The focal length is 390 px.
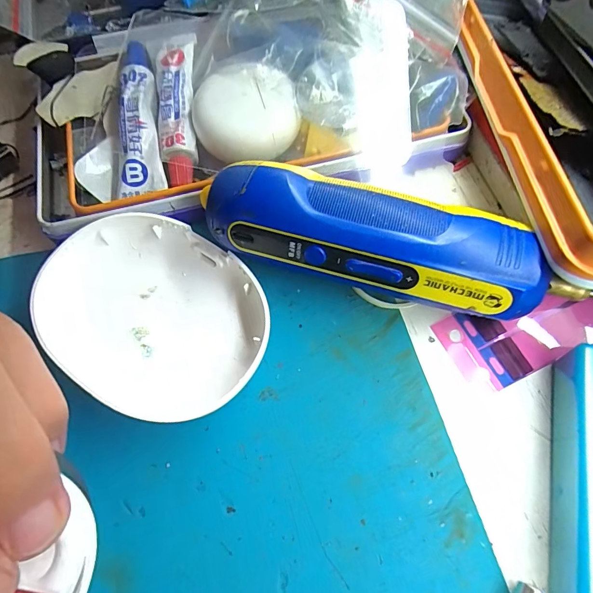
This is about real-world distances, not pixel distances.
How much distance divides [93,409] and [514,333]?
0.479ft

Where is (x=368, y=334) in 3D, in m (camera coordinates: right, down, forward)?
(0.027, 0.014, 0.144)

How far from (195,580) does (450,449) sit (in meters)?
0.087

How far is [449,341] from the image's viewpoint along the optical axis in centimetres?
14.3

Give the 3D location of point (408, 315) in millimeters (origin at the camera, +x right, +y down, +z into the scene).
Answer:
(43, 7, 147)

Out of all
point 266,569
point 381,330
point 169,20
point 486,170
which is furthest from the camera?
point 169,20

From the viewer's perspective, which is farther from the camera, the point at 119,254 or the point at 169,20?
the point at 169,20

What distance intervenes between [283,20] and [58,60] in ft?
0.349

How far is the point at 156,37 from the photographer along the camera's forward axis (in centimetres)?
19.1

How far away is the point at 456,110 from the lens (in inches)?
6.60

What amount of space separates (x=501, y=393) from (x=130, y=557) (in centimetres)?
13.1

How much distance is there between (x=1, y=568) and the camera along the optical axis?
0.271 ft

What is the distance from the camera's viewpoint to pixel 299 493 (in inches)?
4.83

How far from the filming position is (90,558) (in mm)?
102

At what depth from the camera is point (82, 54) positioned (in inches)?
7.46

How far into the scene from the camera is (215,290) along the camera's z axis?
14.9 centimetres

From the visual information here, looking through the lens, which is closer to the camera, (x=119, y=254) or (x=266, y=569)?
(x=266, y=569)

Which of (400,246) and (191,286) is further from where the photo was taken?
(191,286)

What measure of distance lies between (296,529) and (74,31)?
9.26 inches

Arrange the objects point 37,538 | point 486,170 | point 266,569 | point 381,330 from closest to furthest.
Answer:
point 37,538 → point 266,569 → point 381,330 → point 486,170

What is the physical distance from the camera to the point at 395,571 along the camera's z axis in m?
0.113

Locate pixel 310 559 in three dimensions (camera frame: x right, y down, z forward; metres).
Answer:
(0.004, 0.078, 0.115)

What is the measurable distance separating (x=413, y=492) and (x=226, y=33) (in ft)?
0.708
